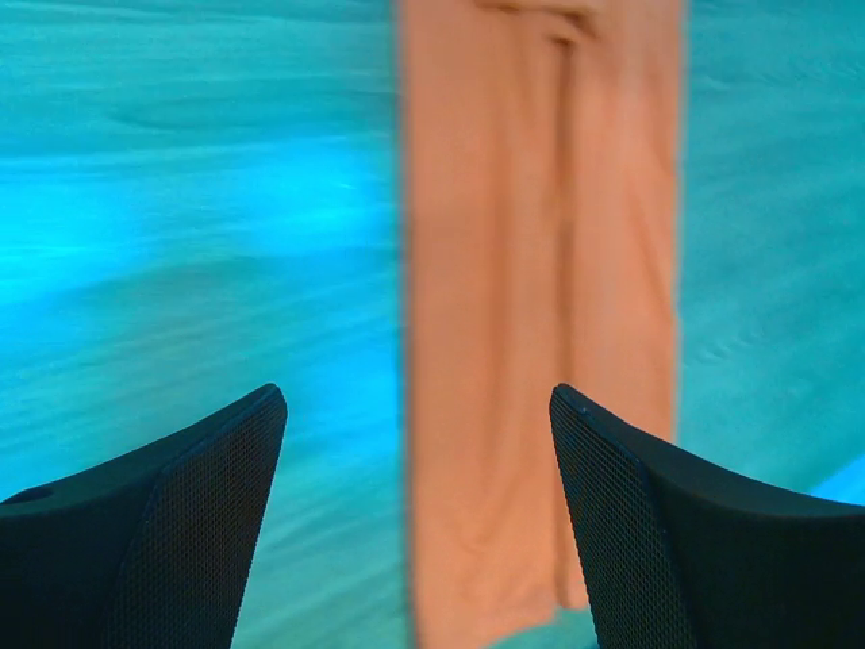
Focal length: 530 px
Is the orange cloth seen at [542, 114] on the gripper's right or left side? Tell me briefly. My answer: right.
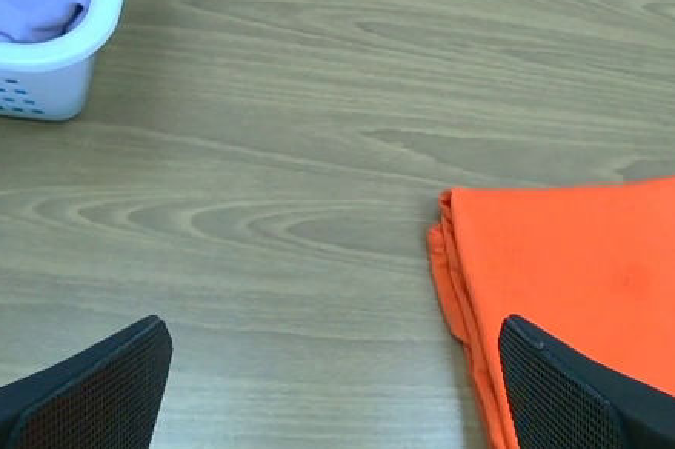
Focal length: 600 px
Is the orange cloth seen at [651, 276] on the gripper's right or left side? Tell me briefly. My answer: right.
